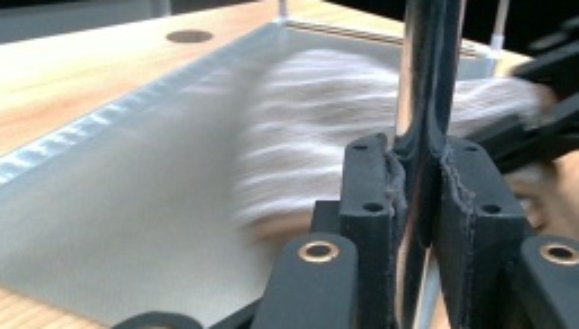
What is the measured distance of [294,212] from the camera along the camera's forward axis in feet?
0.64

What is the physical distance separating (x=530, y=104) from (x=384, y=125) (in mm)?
70

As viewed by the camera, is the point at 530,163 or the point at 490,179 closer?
the point at 490,179

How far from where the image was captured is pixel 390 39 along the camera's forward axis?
571 mm

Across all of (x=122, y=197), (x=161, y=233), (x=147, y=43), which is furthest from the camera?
(x=147, y=43)

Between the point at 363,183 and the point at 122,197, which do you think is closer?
the point at 363,183

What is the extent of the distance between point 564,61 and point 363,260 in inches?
7.81

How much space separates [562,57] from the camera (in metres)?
0.22

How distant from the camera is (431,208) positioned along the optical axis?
0.09 meters

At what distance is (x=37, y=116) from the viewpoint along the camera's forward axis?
0.38 m

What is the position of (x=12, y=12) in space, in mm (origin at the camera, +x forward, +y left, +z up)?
(1565, 813, 454)

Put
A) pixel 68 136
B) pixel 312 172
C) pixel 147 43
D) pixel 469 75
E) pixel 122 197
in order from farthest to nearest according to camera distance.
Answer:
pixel 147 43, pixel 469 75, pixel 68 136, pixel 122 197, pixel 312 172

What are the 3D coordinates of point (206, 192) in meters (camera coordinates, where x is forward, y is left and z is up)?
(0.298, 0.047, -0.016)

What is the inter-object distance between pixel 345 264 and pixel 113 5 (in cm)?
182.7

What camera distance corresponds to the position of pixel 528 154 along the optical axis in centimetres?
20.4

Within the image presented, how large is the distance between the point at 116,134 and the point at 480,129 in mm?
253

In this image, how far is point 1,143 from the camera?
0.35 m

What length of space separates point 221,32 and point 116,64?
14.0 cm

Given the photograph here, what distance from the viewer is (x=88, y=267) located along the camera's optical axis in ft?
0.81

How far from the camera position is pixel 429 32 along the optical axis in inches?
3.11

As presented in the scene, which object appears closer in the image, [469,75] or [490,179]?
[490,179]

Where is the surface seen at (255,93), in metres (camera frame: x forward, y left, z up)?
(0.429, 0.027, 0.061)
